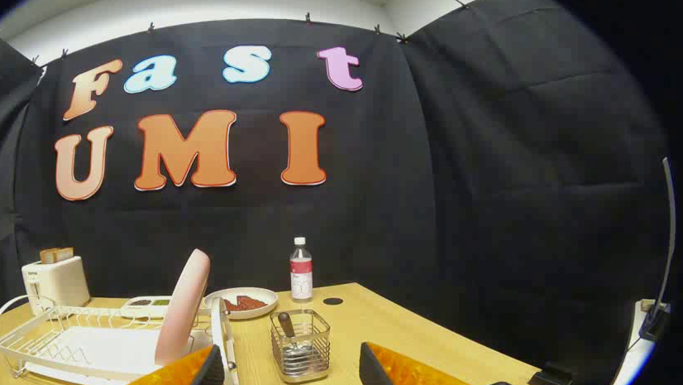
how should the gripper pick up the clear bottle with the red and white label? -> Grip it gently around the middle and keep it upright so it doesn't tip or get crushed.
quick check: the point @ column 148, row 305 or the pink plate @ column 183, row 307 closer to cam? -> The pink plate
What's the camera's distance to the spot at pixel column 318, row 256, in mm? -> 867 mm
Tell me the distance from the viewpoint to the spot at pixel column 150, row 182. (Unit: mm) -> 710 mm
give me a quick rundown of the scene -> A light wood table holds kitchen items, including a toaster, a dish rack, a plate of food, a bottle and a metal basket of utensils. Behind it hangs black cloth with big colorful letters spelling "Fast UMI". Two orange-tipped gripper fingers show at the bottom edge.
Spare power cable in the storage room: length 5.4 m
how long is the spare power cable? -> The spare power cable is 5.4 m long.
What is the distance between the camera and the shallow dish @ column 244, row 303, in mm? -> 571 mm
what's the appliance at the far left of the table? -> a white toaster
